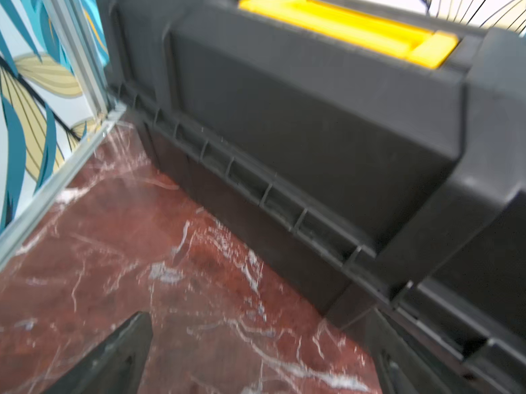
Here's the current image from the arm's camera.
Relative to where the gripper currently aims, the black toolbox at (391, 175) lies 5.5 centimeters right and 5.2 centimeters up.
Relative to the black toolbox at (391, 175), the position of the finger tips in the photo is lower.
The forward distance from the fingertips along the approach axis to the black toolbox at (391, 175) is 2.4 centimeters.
